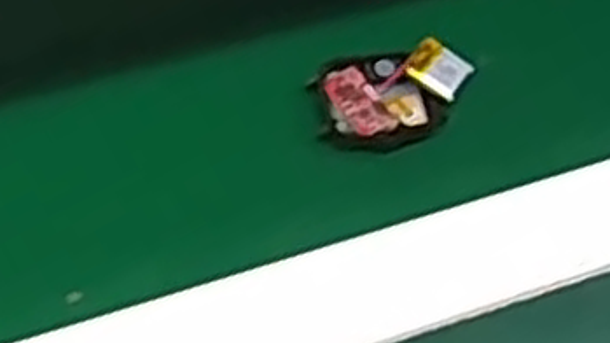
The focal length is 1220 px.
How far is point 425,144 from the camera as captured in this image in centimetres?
45.6

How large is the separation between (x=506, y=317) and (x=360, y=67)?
0.369 feet

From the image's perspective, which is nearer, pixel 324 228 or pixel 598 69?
pixel 324 228

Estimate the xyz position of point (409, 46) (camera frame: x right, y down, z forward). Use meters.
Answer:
(0.041, -0.048, 0.473)

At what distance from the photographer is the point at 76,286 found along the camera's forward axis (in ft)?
1.387

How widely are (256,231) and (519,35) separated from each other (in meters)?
0.138

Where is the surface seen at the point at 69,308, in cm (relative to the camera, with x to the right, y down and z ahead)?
(-8.1, 4.7, 41.9)

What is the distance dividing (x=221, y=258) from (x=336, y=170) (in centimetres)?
5.3

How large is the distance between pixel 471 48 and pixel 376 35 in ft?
0.124

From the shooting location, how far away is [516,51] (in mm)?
484

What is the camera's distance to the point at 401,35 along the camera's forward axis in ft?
1.565

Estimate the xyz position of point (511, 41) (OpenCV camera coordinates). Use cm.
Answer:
(8.2, -5.2, 48.5)

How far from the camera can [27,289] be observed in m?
0.424

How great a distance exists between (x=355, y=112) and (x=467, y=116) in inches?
1.74

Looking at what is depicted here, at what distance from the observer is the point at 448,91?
0.457m

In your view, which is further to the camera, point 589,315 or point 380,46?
point 380,46

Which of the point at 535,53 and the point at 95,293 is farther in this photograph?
the point at 535,53

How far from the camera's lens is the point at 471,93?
1.531 ft

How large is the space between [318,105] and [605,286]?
0.124 m

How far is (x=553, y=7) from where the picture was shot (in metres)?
0.497

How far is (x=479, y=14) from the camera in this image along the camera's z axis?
488 millimetres
